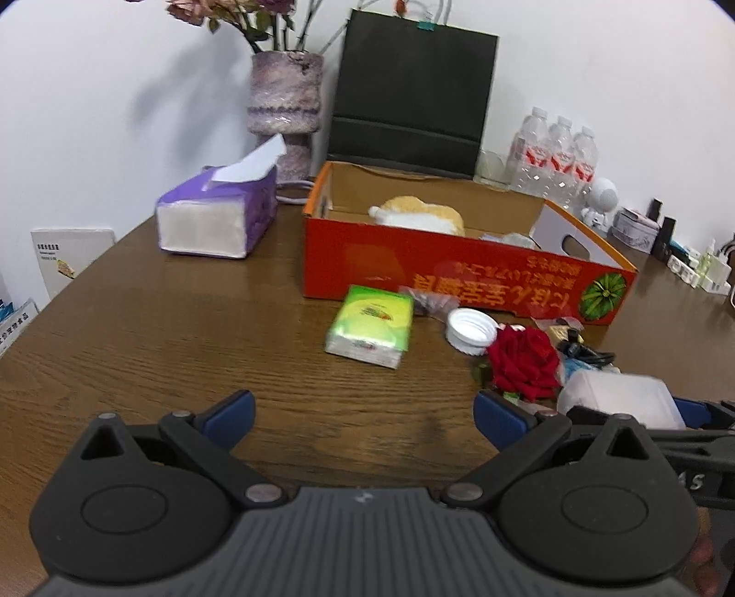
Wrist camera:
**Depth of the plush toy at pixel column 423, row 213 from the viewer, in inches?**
approx. 12.9 in

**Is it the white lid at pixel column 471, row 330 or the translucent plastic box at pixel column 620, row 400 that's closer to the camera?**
the translucent plastic box

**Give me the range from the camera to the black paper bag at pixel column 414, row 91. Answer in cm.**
approx. 47.7 cm

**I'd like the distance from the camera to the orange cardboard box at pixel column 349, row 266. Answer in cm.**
approx. 26.5 cm

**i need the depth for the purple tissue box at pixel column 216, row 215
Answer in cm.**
approx. 29.7 cm

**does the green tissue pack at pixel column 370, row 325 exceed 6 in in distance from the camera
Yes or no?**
yes

